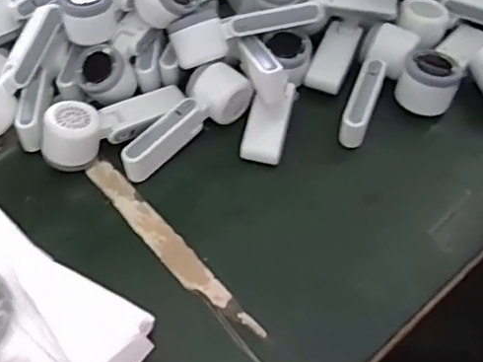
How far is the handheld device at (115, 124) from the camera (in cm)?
63.0
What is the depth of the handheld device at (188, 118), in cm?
63.1
